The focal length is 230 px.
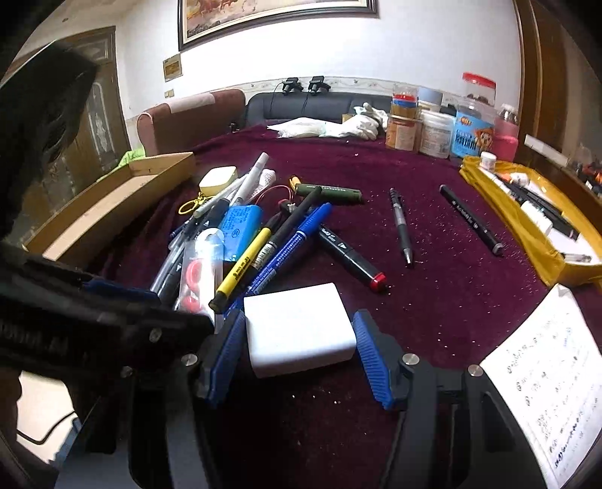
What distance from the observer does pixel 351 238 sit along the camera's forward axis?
8.59 inches

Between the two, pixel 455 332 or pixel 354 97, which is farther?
pixel 354 97

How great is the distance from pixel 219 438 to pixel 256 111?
1.91m

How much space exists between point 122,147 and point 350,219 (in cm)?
362.2

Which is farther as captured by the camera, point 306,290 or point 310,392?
point 306,290

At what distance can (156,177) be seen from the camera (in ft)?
0.82

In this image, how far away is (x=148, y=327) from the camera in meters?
0.07

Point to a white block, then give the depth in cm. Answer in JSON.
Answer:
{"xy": [298, 331], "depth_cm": 11.6}

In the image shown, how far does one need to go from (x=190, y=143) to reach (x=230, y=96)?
22.72 inches

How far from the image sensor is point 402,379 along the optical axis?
0.07m

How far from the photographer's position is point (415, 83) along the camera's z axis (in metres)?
1.20

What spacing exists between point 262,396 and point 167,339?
6.3cm

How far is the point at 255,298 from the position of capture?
13.2 cm

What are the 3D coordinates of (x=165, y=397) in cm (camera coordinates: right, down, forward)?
(-4.2, 4.5, 5.3)

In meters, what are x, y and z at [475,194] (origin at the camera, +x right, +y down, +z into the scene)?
(0.301, -0.100, 0.303)

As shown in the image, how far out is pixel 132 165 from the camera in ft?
1.23

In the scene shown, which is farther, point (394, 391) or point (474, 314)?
point (474, 314)

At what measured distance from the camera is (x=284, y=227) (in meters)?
0.20
